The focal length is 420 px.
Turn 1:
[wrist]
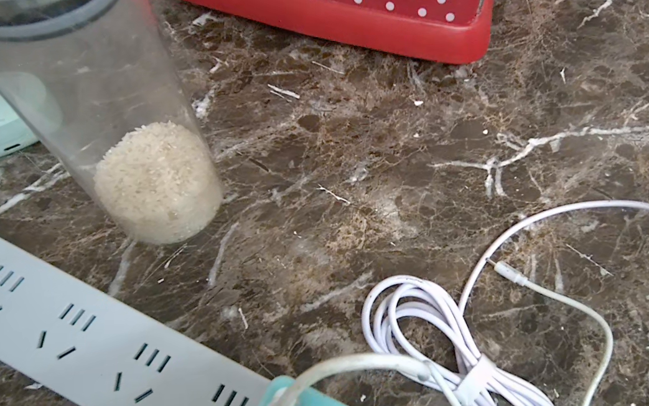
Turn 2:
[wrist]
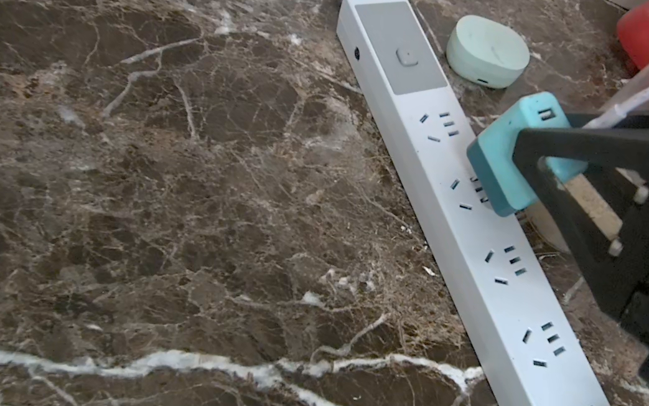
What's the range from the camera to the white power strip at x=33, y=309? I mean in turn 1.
0.225 meters
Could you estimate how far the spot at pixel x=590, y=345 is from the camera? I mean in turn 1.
0.226 meters
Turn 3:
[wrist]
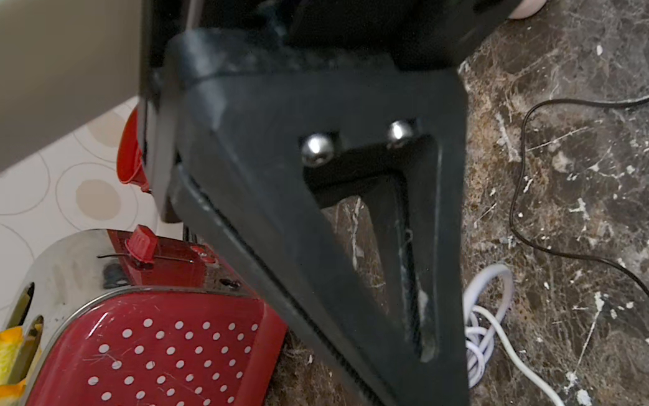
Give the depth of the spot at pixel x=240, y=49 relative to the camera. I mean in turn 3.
0.083 meters
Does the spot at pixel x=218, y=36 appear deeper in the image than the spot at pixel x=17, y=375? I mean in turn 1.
Yes
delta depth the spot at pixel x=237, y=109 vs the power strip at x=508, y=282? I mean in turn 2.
0.055 meters
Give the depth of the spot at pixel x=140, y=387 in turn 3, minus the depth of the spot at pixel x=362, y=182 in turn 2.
0.109 meters
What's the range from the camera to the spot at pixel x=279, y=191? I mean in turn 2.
0.241 meters
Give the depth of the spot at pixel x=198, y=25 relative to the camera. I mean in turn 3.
0.088 meters
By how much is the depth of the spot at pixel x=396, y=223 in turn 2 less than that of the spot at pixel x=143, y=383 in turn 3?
0.119 meters
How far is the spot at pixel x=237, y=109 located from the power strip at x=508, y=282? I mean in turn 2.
0.179 meters
